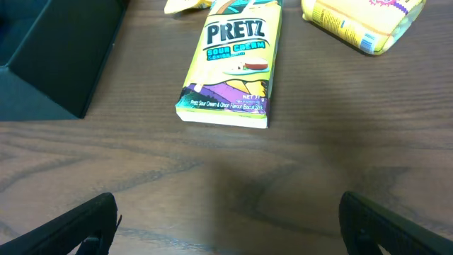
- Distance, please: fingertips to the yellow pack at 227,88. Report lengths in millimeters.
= 116
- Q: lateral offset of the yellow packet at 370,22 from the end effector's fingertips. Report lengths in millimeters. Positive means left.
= -124
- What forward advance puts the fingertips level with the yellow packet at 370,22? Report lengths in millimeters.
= 143
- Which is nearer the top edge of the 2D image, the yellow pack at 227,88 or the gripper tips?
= the yellow pack at 227,88
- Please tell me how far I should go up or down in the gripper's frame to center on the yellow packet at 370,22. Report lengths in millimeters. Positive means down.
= -71
